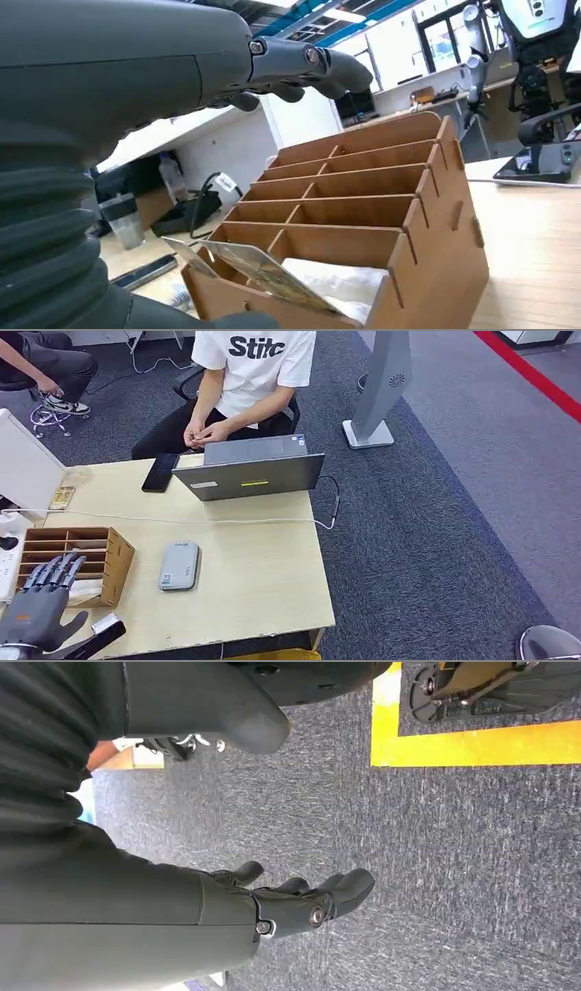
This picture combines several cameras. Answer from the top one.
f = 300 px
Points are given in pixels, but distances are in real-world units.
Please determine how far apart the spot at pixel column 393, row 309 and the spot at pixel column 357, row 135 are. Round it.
17 centimetres.
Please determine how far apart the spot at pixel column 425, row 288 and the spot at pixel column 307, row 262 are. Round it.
8 centimetres.
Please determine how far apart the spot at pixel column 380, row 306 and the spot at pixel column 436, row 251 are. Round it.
7 centimetres.
